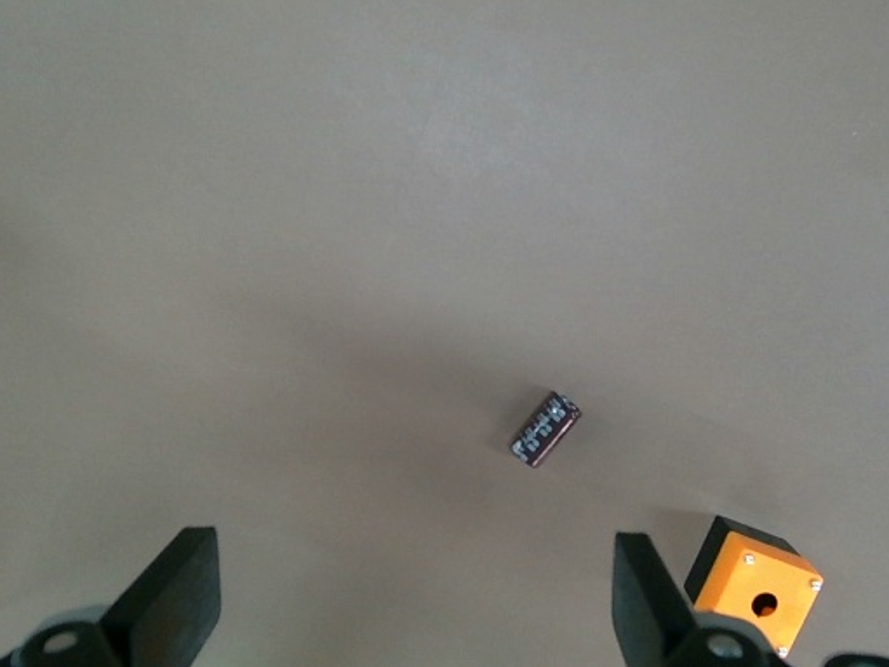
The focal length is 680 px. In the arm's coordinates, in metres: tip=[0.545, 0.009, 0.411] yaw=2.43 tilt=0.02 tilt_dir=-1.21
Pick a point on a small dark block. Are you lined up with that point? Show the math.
Small dark block: at (545, 431)
Where the gripper would land: (456, 320)
Error right in the image ~ 0.075 m
Error up in the image ~ -0.093 m
Image right, in the arm's axes = (cos(yaw), sin(yaw)) = (cos(2.43), sin(2.43)) = (-0.757, 0.653)
Image up, in the arm's axes = (-sin(yaw), cos(yaw)) = (-0.653, -0.757)
Move = error right * image right + error up * image up = 0.075 * (-0.757, 0.653) + (-0.093) * (-0.653, -0.757) = (0.004, 0.119) m
New position = tip + move = (0.545, 0.009) + (0.004, 0.119) = (0.549, 0.128) m
Distance to move = sqrt(0.004**2 + 0.119**2) = 0.119 m
Lined up (within 0.02 m)? 0.119 >= 0.02, so no
